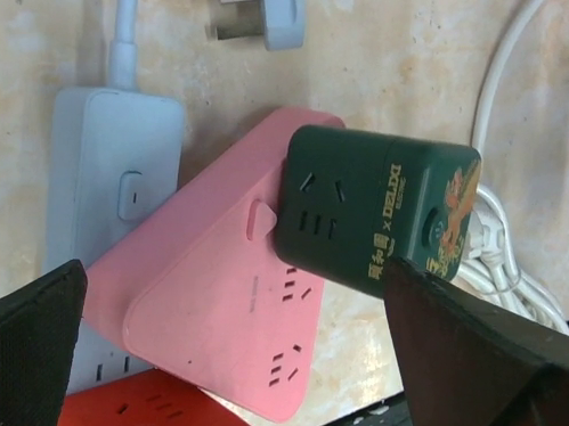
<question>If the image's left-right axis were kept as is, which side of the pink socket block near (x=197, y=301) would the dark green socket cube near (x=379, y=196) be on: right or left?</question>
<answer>right</answer>
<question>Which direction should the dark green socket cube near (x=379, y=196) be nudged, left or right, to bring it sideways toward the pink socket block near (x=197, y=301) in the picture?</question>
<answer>left</answer>
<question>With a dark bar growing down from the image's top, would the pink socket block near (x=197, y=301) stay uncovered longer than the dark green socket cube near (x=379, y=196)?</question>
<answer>yes</answer>
